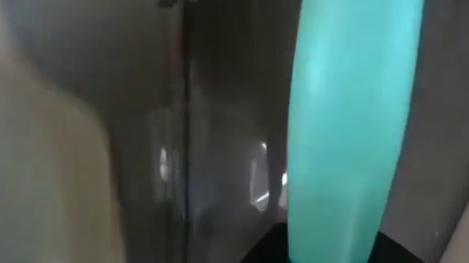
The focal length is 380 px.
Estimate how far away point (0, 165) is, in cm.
13.3
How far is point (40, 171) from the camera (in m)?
0.136
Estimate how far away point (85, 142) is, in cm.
13.2
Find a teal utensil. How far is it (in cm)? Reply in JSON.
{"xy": [363, 2], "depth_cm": 5.7}
